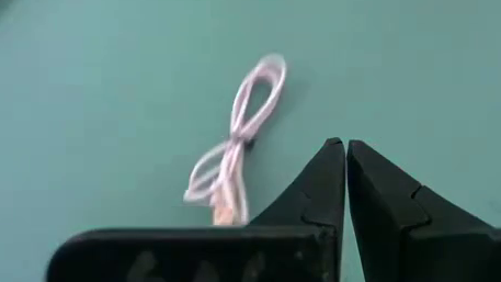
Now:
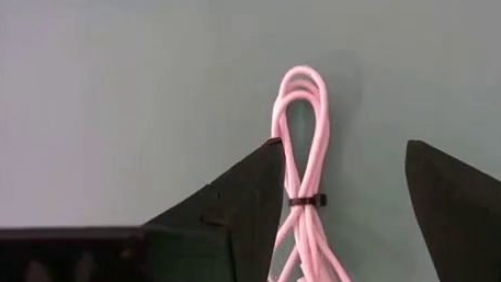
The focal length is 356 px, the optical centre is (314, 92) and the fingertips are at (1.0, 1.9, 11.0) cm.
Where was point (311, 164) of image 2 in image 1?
[256, 118]
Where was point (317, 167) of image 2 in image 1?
[258, 121]
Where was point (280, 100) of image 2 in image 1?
[252, 73]
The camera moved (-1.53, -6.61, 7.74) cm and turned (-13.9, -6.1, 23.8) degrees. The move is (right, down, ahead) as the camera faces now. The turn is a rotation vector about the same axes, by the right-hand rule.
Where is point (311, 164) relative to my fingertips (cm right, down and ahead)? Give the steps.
Match in image 1: (256, 118)
Lens distortion: small
With the camera's turn undone = (256, 118) rotated by (13.9, 6.1, -23.8) degrees = (291, 47)
Parallax in y = 47 − 164 = -117 px
Pixels from centre = 47 − 92 = -45 px
Depth = (focal length × move down − pixels from centre × move ahead) ÷ parallax = (356 × (-6.61) − (-45) × 7.74) ÷ (-117) = (-2353.16 − (-348.3)) ÷ (-117) = -2004.86 ÷ (-117) = 17.1 cm
Right of the camera = (x − centre x) × depth ÷ focal length = (311 − 314) × 17.1 ÷ 356 = -0.1 cm
Down from the camera = (y − centre y) × depth ÷ focal length = (164 − 92) × 17.1 ÷ 356 = 3.5 cm
Offset = (right, down, depth) − fingertips = (-0.1, 3.5, 17.1) − (1.0, 1.9, 11.0) = (-1.1, 1.6, 6.1) cm
Would the fingertips close on that exact spot? no
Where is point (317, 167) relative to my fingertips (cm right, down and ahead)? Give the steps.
Match in image 1: (258, 121)
Lens distortion: small
With the camera's turn undone = (258, 121) rotated by (13.9, 6.1, -23.8) degrees = (294, 49)
Parallax in y = 49 − 167 = -118 px
Pixels from centre = 49 − 92 = -43 px
Depth = (focal length × move down − pixels from centre × move ahead) ÷ parallax = (356 × (-6.61) − (-43) × 7.74) ÷ (-118) = (-2353.16 − (-332.82)) ÷ (-118) = -2020.34 ÷ (-118) = 17.1 cm
Right of the camera = (x − centre x) × depth ÷ focal length = (317 − 314) × 17.1 ÷ 356 = 0.1 cm
Down from the camera = (y − centre y) × depth ÷ focal length = (167 − 92) × 17.1 ÷ 356 = 3.6 cm
Offset = (right, down, depth) − fingertips = (0.1, 3.6, 17.1) − (1.0, 1.9, 11.0) = (-0.9, 1.7, 6.1) cm
Would the fingertips close on that exact spot? no
